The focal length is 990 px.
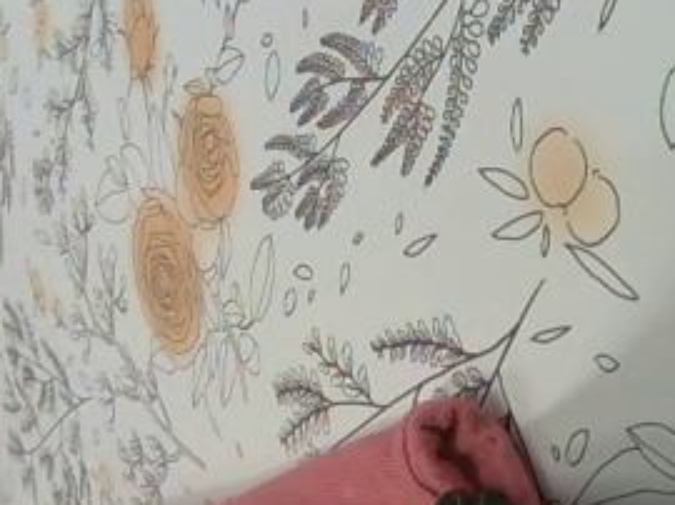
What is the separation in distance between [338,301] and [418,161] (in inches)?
1.43

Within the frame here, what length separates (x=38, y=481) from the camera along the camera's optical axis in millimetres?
378

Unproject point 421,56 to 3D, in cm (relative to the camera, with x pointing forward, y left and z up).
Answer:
(15.0, -1.3, 2.9)

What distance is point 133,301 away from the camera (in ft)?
0.873

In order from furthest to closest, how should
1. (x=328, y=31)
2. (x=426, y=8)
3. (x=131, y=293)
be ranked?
(x=131, y=293) → (x=328, y=31) → (x=426, y=8)

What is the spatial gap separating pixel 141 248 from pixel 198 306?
0.106ft

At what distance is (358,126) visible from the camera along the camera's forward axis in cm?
16.7

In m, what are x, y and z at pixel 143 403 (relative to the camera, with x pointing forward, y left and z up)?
(0.271, 0.052, -0.041)

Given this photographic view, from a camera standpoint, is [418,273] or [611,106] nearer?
[611,106]

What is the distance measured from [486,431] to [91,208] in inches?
6.62

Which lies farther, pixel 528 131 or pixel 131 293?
pixel 131 293

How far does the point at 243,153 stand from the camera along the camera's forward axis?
203 millimetres

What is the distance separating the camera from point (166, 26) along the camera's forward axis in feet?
0.737

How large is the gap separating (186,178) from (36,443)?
0.185m

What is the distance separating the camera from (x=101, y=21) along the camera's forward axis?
0.256 m

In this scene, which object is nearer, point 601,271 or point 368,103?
point 601,271

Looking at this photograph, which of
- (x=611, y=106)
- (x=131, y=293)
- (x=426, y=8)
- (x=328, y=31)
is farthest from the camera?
(x=131, y=293)

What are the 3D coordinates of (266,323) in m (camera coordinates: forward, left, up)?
(0.205, 0.014, -0.015)

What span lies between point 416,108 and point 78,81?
0.480ft

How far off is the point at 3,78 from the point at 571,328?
0.822ft

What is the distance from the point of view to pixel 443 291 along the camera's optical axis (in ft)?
0.500

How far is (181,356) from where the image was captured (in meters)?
0.244

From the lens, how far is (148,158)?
244mm
